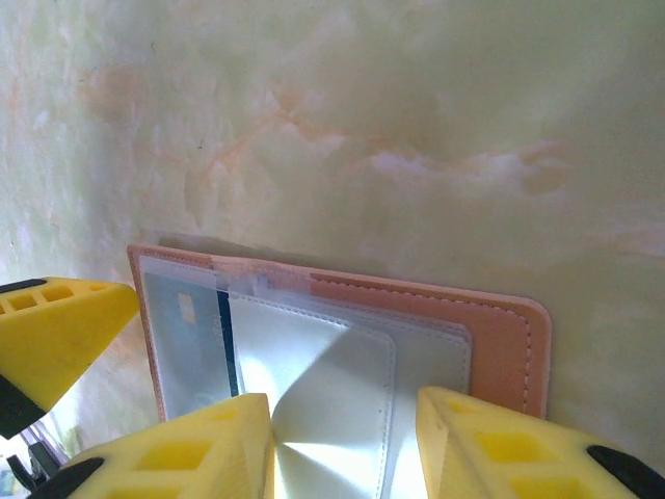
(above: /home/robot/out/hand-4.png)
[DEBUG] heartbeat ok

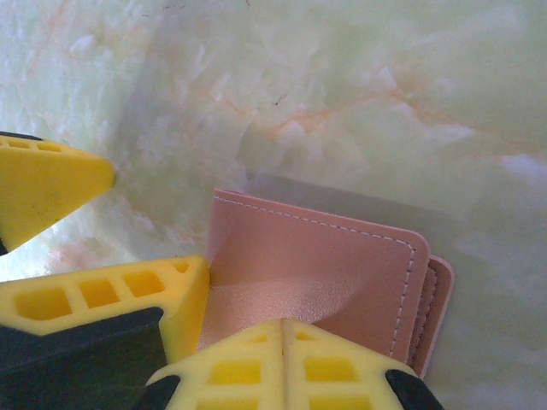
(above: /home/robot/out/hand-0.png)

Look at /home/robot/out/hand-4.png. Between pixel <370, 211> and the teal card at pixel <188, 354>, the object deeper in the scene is the teal card at pixel <188, 354>.
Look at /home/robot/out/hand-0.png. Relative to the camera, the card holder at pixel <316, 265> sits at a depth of 10 cm.
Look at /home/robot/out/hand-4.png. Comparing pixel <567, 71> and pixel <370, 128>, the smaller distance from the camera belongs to pixel <567, 71>.
